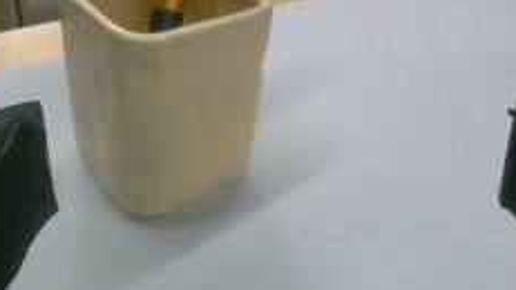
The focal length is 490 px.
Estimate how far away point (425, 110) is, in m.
0.355
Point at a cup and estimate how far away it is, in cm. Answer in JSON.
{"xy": [164, 85], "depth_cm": 20.0}
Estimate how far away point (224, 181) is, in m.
0.268
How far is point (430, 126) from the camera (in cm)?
33.9
